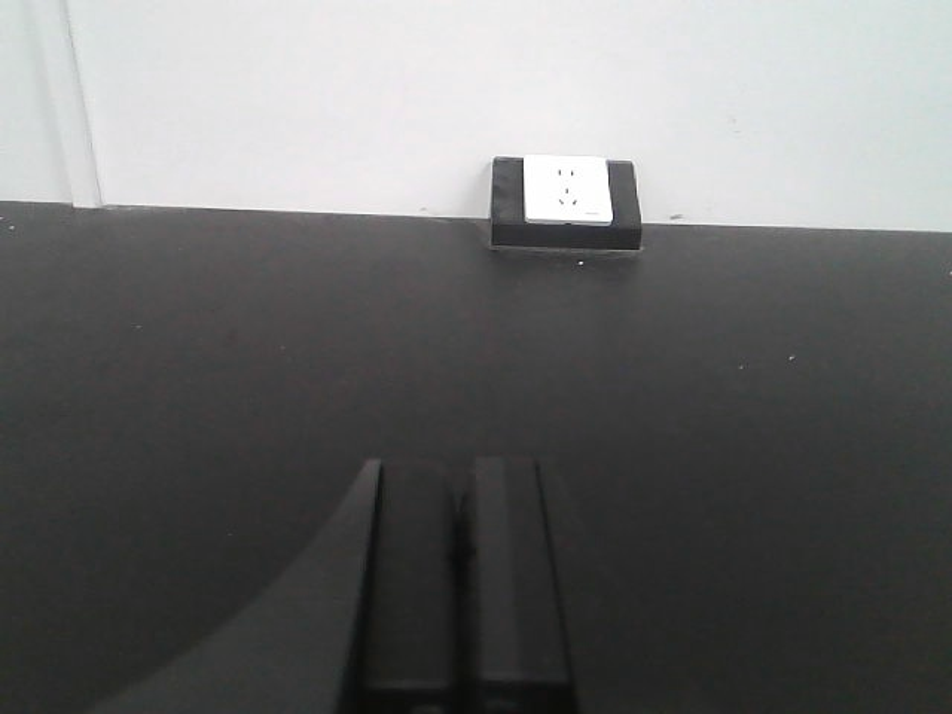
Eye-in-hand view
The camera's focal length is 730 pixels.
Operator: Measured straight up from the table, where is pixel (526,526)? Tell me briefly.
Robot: Its height is 0.181 metres.
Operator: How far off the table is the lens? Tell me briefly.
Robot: It's 0.247 metres up.
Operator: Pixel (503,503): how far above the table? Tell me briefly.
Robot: It's 0.181 metres up.
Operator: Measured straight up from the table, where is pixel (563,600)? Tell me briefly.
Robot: Its height is 0.182 metres.
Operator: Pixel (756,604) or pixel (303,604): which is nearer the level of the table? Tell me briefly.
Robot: Pixel (756,604) is lower.
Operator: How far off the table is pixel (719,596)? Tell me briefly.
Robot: It's 0.000 metres up.
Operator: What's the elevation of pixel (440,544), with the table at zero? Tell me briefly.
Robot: It's 0.180 metres up.
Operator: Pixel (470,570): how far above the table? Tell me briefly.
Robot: It's 0.181 metres up.
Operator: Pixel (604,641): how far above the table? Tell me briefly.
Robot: It's 0.184 metres up.
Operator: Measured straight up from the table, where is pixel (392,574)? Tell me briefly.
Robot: It's 0.181 metres up.
